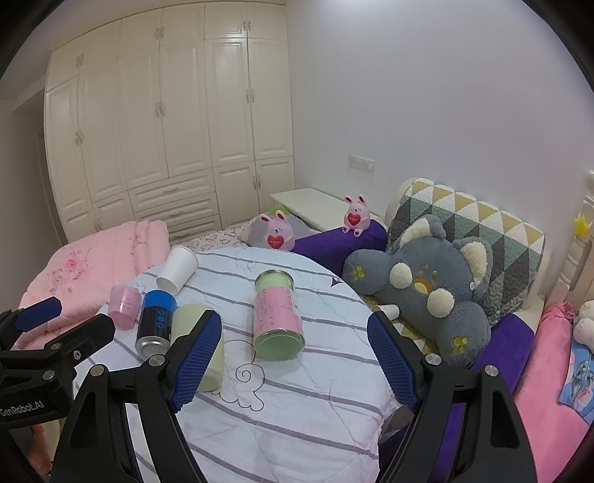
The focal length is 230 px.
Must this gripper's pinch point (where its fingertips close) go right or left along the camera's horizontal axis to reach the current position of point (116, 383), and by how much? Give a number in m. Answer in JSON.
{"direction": "left", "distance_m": 0.069}

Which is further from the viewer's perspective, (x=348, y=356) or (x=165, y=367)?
(x=348, y=356)

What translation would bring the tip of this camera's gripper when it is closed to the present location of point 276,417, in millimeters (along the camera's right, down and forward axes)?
(-20, 153, 90)

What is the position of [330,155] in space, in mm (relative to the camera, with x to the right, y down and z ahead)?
(287, -748, 1594)

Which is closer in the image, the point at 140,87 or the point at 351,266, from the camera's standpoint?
the point at 351,266

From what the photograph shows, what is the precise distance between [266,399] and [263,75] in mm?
2270

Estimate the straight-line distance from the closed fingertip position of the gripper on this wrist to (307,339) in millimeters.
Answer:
215

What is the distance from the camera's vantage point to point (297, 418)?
0.707 ft

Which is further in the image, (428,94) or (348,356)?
(428,94)

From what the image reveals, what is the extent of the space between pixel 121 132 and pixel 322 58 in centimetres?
169.9

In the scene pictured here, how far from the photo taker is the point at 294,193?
6.111 ft

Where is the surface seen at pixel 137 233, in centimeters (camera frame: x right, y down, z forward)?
(-97.1, -13.6, 119.8)

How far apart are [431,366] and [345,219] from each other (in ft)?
3.02

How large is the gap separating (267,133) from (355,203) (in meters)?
1.44

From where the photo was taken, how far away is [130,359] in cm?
27.5

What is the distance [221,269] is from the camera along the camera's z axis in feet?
1.62

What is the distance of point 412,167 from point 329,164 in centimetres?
77.5

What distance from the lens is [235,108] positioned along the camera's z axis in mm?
1667

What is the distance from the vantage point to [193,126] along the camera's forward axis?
5.198 feet

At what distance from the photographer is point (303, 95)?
63.89 inches

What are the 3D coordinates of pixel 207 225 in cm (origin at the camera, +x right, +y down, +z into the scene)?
(-79.6, -27.4, 202.7)

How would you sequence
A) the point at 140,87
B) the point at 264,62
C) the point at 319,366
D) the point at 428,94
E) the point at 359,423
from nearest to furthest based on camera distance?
the point at 359,423 → the point at 319,366 → the point at 428,94 → the point at 140,87 → the point at 264,62

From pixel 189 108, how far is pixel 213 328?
80.55 inches

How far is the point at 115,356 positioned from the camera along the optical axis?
275 millimetres

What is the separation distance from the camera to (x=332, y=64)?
1186 mm

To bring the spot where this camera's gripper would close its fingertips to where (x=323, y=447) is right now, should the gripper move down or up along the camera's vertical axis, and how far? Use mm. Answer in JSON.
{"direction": "down", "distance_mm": 172}

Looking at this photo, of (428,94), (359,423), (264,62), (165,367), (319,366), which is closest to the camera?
(165,367)
